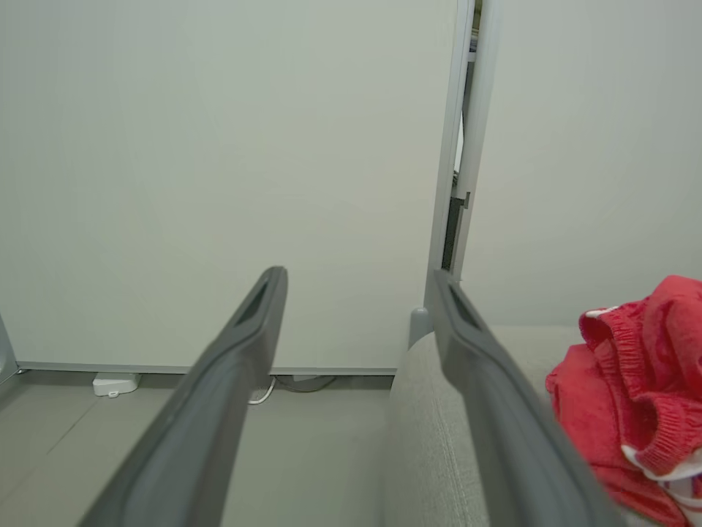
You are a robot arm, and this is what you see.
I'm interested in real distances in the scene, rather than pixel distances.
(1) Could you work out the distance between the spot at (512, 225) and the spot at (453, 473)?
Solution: It's about 552mm.
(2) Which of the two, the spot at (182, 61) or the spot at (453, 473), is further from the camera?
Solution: That's the spot at (182, 61).
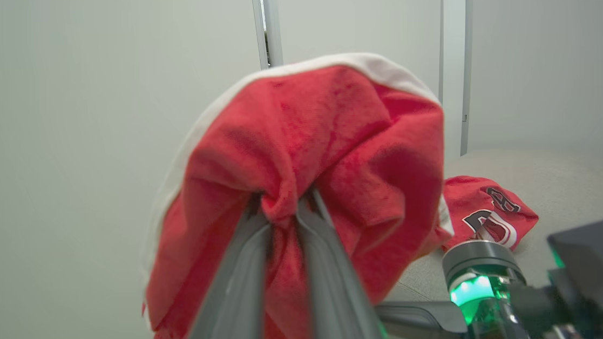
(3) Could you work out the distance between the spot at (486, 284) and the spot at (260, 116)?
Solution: It's about 151mm.
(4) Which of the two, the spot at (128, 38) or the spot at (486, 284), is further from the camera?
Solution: That's the spot at (128, 38).
